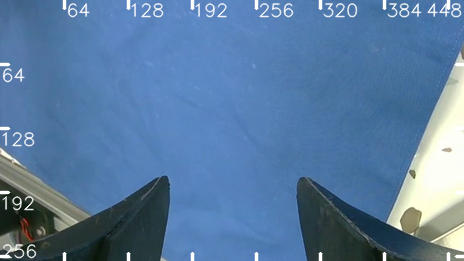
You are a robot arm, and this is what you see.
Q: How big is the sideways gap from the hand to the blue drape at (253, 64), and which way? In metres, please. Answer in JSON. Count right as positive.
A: {"right_m": 0.015}
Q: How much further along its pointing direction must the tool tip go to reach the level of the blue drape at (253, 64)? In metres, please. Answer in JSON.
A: {"answer_m": 0.127}
